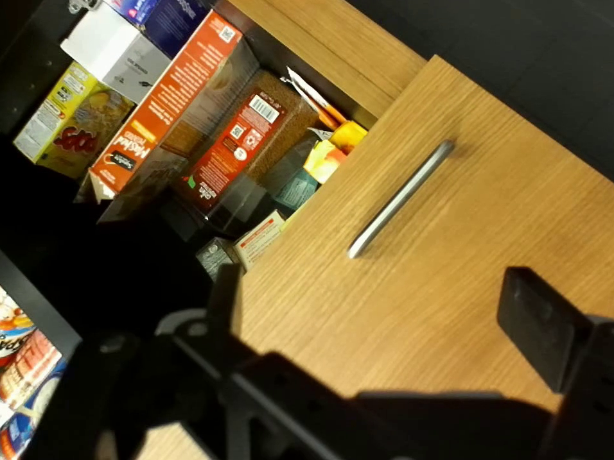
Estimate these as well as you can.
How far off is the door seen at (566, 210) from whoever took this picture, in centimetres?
31.7 centimetres

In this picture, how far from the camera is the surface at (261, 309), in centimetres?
34.3 centimetres

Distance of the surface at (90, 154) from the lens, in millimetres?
542 millimetres

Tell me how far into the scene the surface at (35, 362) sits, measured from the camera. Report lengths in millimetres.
455 millimetres

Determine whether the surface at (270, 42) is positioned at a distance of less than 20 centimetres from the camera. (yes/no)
no

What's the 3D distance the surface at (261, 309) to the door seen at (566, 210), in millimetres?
217 millimetres

